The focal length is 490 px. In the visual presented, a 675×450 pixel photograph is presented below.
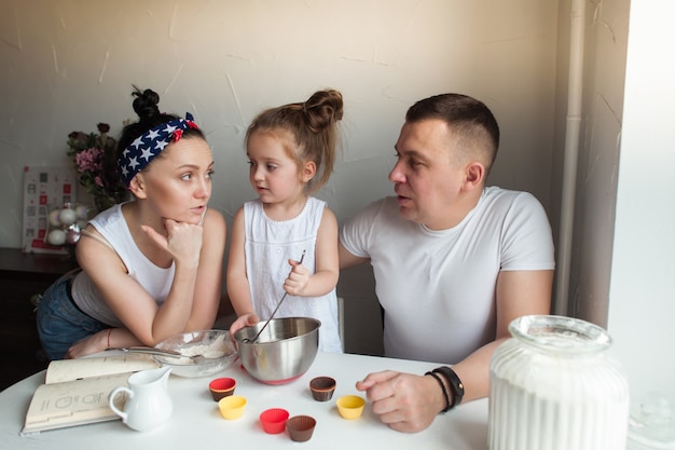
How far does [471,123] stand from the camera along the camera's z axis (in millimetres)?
1300

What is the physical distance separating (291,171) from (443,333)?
66 centimetres

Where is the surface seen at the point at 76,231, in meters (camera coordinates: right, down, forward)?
(-1.18, 0.03, 2.21)

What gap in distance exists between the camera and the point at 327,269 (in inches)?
60.7

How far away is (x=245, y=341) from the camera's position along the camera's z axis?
1116 millimetres

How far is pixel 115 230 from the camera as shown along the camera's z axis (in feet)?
4.96

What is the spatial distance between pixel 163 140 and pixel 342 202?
768 mm

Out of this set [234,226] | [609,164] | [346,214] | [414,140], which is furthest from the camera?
[346,214]

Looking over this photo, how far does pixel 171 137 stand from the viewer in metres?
1.45

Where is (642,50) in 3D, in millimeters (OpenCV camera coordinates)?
(554, -318, 894)

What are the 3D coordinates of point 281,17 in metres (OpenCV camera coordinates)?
(-0.22, -0.81, 1.92)

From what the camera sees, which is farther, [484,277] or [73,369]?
[484,277]

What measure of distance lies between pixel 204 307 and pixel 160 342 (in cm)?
19

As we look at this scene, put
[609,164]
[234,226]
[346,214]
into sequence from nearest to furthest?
[609,164] → [234,226] → [346,214]

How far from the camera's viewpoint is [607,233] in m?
1.02

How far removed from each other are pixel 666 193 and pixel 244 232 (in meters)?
1.14

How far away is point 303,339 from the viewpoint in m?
1.03

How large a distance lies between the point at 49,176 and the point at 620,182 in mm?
2430

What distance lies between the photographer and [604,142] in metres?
1.10

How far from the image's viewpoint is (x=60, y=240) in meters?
2.24

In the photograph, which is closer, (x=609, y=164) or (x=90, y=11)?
(x=609, y=164)

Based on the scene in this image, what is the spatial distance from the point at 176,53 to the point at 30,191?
1.04 metres

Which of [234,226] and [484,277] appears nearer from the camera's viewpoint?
[484,277]
